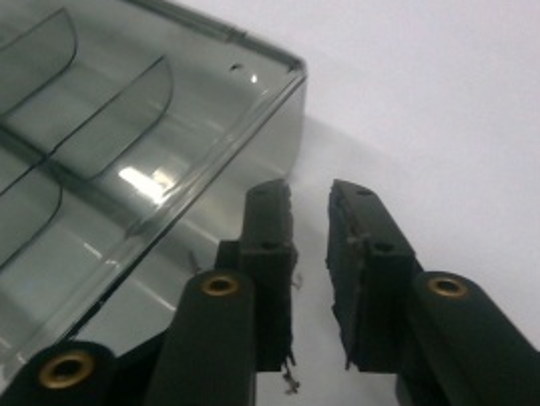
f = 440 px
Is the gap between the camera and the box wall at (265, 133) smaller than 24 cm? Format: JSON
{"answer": true}
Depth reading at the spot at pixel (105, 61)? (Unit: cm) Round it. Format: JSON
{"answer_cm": 20}
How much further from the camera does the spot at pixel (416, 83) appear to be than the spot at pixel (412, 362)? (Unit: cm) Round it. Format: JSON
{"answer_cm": 12}
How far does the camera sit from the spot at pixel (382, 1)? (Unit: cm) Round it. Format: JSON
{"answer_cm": 23}
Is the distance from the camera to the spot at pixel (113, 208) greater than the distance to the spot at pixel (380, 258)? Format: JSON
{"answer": true}
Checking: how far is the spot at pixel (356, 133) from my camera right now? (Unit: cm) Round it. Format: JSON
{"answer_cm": 18}
